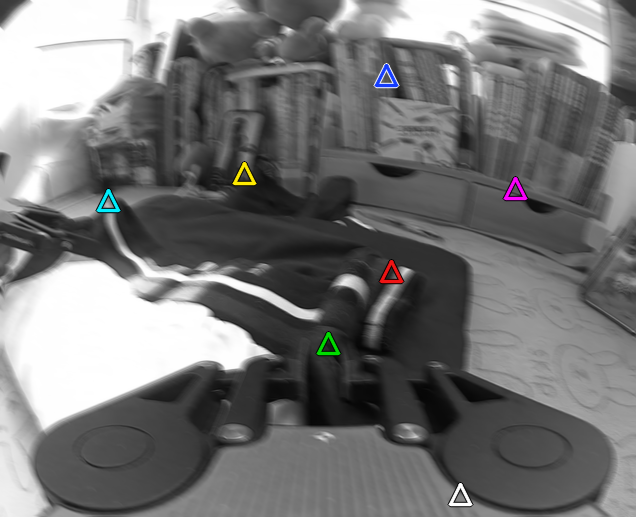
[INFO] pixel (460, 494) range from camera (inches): 1.5
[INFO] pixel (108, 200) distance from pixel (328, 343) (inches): 26.7
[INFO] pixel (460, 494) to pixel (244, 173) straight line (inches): 21.4
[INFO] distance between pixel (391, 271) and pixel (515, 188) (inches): 11.9
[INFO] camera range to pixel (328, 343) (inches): 4.8
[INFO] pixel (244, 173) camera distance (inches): 19.8
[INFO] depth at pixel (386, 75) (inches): 16.7
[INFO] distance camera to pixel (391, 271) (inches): 9.0
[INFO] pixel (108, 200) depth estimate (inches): 21.2
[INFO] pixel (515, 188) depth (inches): 14.5
